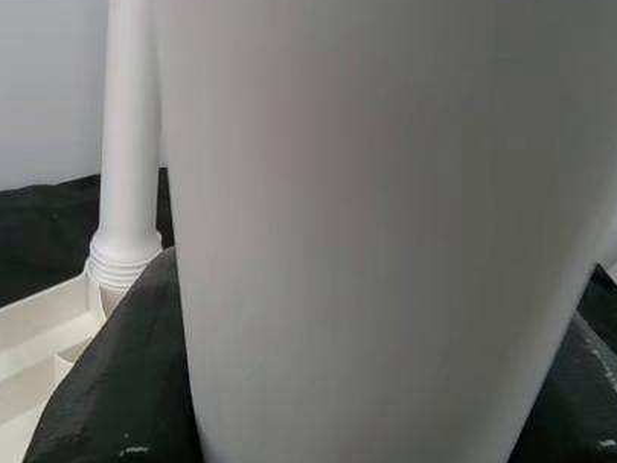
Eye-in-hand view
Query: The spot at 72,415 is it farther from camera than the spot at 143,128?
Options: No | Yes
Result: No
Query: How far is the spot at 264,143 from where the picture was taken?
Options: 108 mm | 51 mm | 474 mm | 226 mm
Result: 51 mm
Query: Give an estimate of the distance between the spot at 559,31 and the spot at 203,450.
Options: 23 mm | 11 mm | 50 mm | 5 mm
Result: 50 mm
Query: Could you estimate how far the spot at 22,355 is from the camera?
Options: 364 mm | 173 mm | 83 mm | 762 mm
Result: 364 mm
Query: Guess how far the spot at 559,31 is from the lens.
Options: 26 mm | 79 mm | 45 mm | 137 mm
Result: 45 mm
